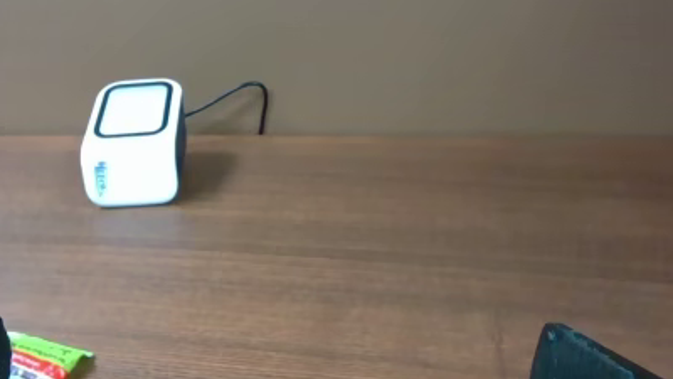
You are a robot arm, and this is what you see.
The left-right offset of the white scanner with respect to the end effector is 5.1 in left.
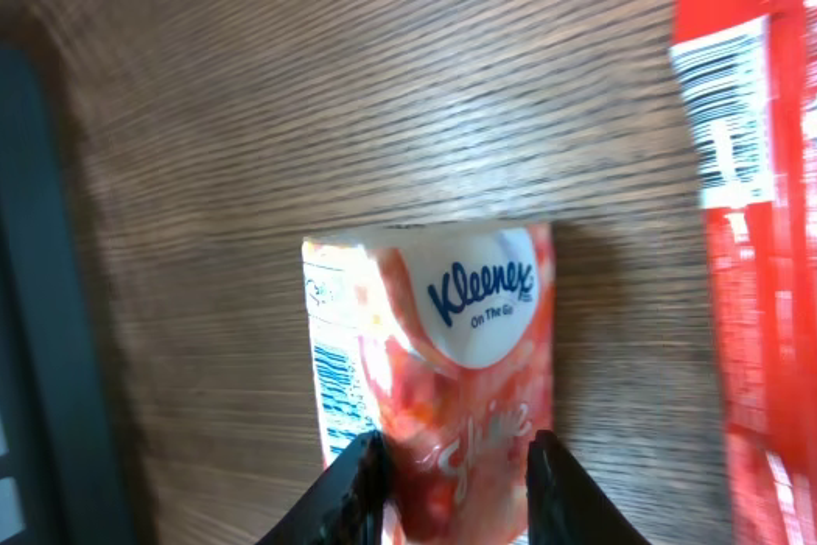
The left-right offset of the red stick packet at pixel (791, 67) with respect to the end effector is 2.2 in right.
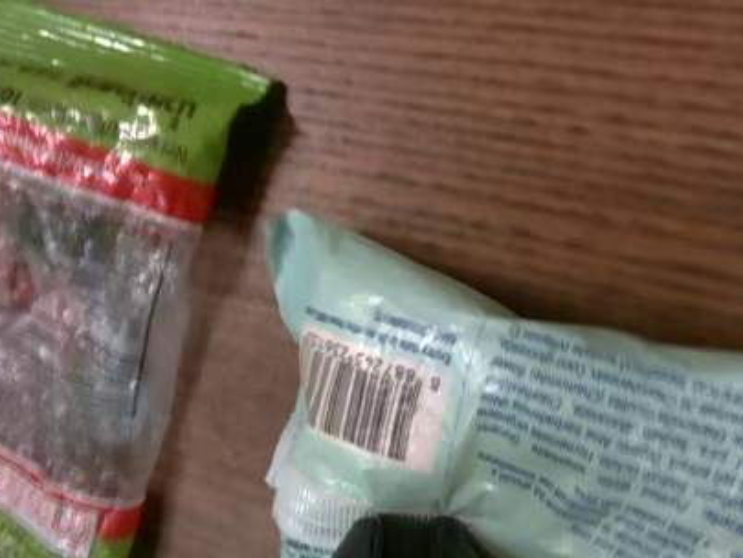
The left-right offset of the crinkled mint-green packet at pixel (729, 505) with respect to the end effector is 1.7 in right.
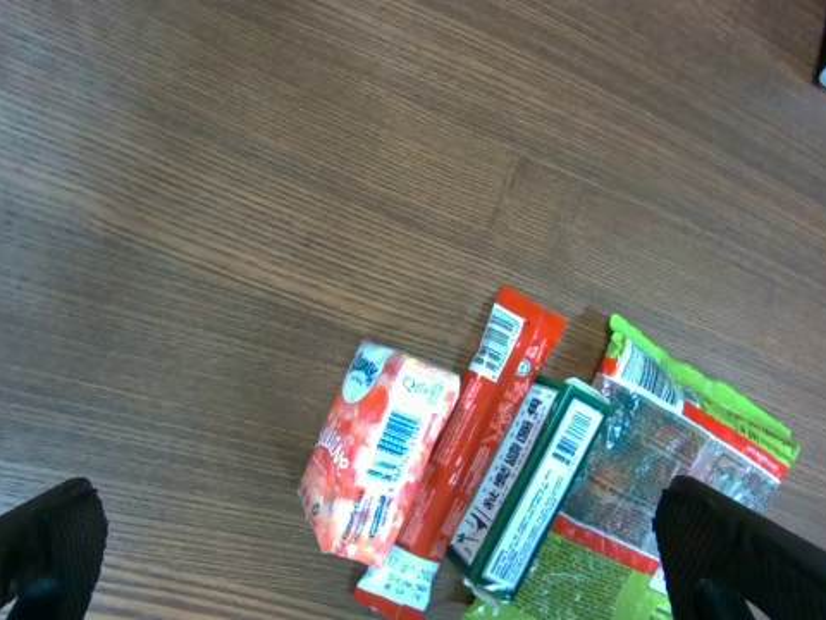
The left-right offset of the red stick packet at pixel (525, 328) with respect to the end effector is 2.6 in right.
